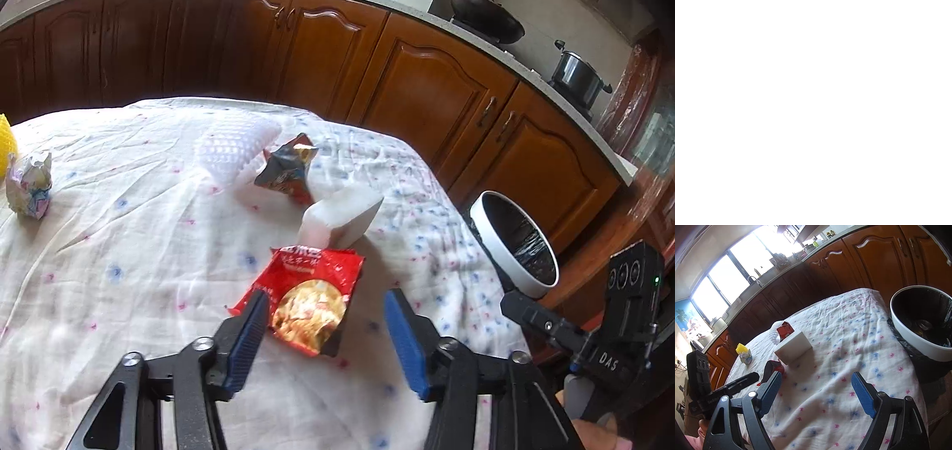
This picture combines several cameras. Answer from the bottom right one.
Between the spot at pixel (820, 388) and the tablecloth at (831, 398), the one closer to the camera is the tablecloth at (831, 398).
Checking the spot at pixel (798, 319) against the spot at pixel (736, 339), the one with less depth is the spot at pixel (798, 319).
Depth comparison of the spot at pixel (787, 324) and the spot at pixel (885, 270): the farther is the spot at pixel (885, 270).
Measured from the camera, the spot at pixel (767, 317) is 131.4 centimeters away.
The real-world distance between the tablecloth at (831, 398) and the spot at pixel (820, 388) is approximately 2.9 centimeters.
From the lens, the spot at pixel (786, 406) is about 16.6 centimeters away.
